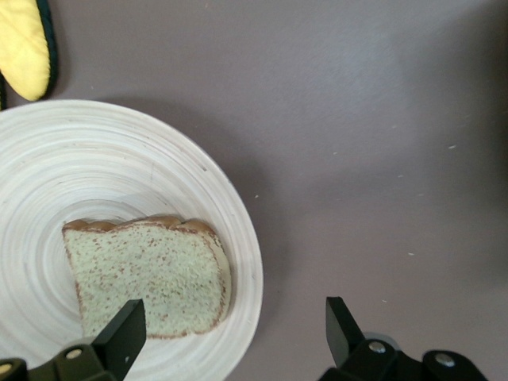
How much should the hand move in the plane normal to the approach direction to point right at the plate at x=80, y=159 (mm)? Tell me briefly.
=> The gripper should go 139mm left and 76mm up.
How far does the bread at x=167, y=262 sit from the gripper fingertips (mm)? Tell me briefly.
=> Roughly 122mm.
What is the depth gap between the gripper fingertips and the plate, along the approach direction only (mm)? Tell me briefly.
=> Looks like 109mm.
